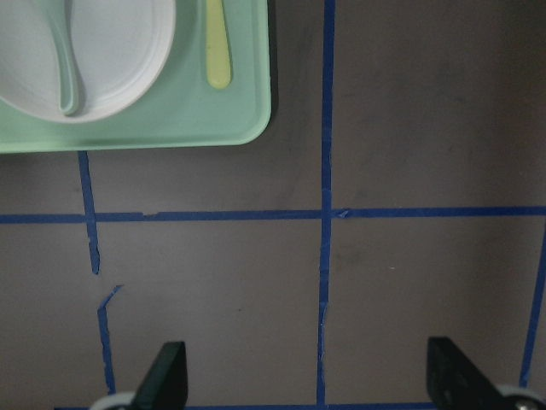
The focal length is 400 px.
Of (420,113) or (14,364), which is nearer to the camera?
(420,113)

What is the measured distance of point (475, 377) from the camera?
11.6 centimetres

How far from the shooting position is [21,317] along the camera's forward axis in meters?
0.438

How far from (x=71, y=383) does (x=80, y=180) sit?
24.1cm

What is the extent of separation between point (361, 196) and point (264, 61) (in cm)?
16.3

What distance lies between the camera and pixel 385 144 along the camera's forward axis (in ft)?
1.296

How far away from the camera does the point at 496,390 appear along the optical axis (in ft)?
0.367

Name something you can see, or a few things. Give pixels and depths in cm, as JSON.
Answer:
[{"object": "plate", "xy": [112, 51], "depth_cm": 36.7}]

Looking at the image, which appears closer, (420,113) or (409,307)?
(420,113)

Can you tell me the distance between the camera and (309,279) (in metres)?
0.429

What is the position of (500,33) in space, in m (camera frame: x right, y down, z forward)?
(0.213, -0.162, 0.371)

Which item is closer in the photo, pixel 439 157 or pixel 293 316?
pixel 439 157

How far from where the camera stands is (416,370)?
458 millimetres

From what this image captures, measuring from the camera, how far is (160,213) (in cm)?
41.1

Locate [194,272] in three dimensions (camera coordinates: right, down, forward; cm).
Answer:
(-8.6, 7.1, 42.6)

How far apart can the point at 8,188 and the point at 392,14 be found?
0.414m

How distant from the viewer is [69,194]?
1.330 feet

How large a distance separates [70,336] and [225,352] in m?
0.175
